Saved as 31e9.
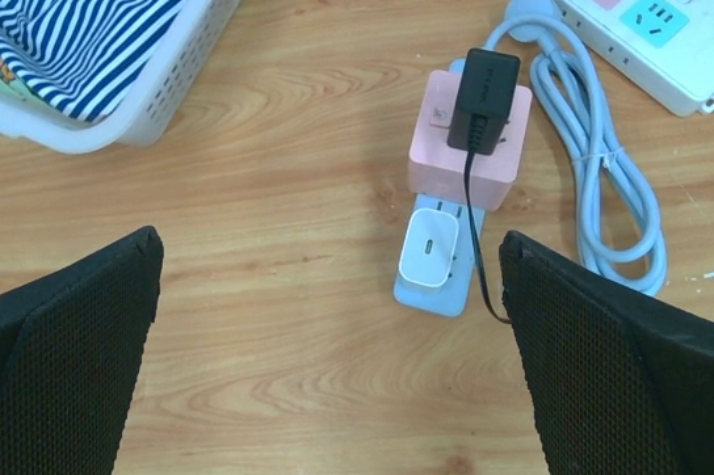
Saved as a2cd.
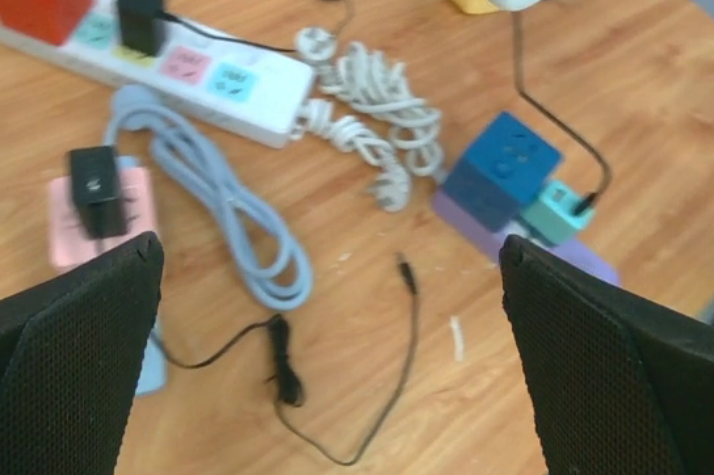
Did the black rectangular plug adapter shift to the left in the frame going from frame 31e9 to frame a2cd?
yes
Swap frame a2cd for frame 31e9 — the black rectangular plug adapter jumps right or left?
right
